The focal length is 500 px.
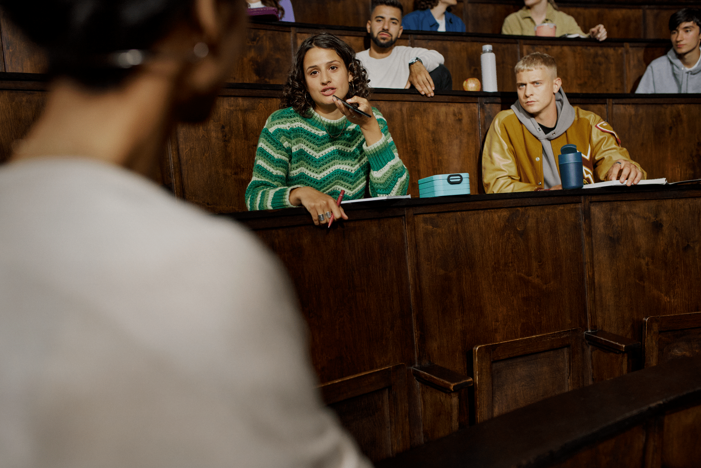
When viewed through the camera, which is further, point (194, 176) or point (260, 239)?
point (194, 176)

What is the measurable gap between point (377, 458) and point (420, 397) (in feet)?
0.59

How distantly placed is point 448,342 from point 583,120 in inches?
56.9

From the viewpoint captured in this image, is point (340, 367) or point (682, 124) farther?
point (682, 124)

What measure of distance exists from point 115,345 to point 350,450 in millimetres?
175

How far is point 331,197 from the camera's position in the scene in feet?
3.82

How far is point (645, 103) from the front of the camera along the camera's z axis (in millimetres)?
2385

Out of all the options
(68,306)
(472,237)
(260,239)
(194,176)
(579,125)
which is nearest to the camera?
(68,306)

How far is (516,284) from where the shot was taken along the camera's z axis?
1.38 meters

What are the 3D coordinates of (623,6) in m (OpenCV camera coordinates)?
(2.10, -1.76, 3.86)

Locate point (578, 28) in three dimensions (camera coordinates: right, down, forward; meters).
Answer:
(1.60, -1.45, 3.52)

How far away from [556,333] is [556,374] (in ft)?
0.41

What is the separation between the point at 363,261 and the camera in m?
1.19

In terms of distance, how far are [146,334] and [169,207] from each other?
77 millimetres

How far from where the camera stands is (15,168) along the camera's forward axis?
29cm

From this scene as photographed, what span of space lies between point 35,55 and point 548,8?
3.20 m

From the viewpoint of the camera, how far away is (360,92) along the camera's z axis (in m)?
1.70

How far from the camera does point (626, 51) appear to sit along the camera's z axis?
3157 millimetres

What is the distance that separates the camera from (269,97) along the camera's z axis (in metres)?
1.89

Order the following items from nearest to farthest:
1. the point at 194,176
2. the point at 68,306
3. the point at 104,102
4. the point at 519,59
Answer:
the point at 68,306, the point at 104,102, the point at 194,176, the point at 519,59

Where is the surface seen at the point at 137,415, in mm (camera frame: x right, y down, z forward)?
(-106, 90, 246)

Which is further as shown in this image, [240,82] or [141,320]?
[240,82]

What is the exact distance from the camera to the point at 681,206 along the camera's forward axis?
1.56m
